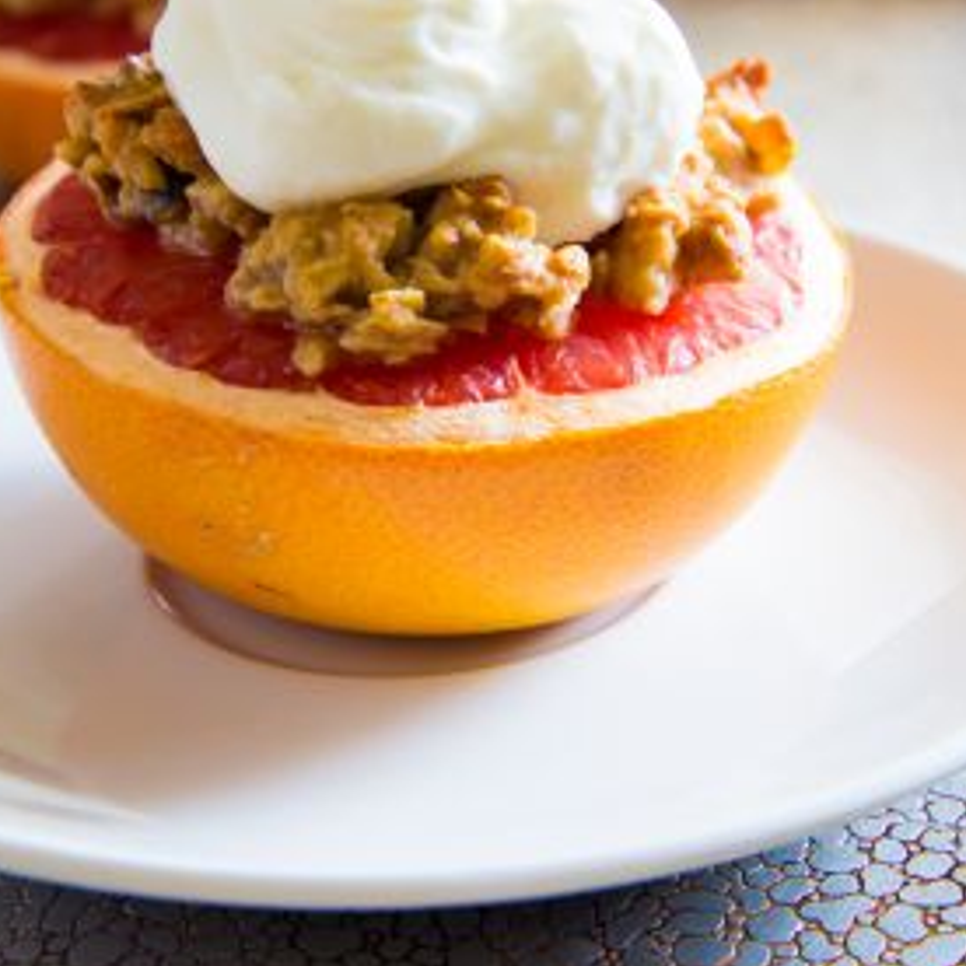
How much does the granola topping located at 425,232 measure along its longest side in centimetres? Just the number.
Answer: 8.4
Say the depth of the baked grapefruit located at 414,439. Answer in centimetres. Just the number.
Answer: 49.1
